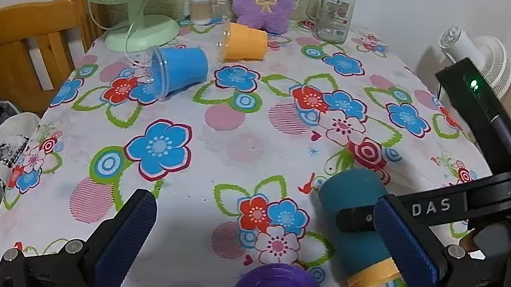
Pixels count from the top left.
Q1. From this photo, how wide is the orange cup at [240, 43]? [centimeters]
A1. 7.9 cm.

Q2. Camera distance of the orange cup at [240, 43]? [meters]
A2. 0.428 m.

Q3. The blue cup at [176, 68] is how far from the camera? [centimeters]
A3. 34.4 cm.

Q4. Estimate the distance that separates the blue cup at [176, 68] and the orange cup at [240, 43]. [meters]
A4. 0.130 m.

